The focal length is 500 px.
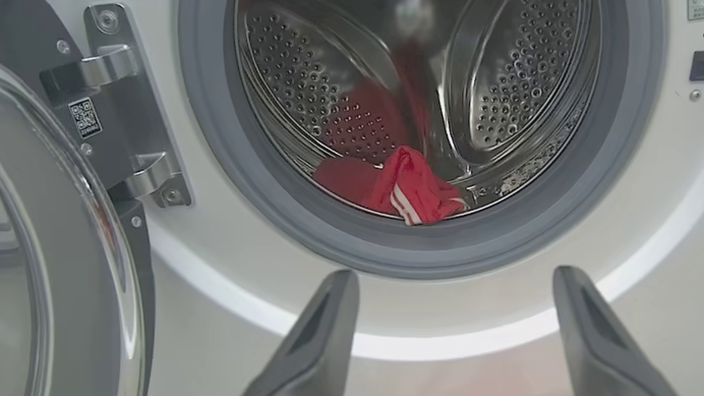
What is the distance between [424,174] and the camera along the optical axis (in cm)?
42.0

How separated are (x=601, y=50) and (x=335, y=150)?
217 millimetres

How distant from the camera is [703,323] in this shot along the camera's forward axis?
37.4 cm

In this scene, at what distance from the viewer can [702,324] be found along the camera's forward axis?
1.232ft

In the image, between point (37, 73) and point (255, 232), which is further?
point (255, 232)

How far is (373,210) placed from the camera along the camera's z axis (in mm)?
400

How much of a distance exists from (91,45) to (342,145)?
0.598 feet

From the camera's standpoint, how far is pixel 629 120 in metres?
0.310

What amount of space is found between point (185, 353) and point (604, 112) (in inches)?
14.52

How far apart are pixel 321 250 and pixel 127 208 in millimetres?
128

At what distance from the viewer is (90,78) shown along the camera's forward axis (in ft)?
0.982

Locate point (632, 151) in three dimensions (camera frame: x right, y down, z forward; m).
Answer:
(0.194, -0.034, 0.320)

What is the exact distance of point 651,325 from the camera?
37.7cm

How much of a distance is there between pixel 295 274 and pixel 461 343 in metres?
0.147

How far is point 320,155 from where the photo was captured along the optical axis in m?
0.413

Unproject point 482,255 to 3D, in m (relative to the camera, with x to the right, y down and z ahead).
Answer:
(0.101, 0.044, 0.371)

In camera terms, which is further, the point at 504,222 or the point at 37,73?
the point at 504,222

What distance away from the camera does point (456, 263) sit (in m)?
0.376

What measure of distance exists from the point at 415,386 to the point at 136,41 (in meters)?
0.330

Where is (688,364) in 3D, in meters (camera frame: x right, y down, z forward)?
(0.309, 0.155, 0.403)
